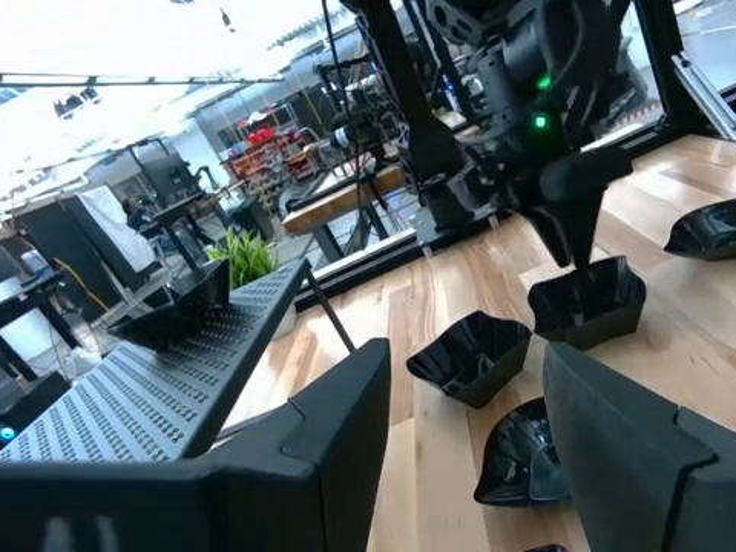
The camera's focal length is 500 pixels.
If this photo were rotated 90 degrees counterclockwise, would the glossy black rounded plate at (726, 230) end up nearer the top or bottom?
top
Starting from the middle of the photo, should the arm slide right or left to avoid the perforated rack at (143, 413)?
right
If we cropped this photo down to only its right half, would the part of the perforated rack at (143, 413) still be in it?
no
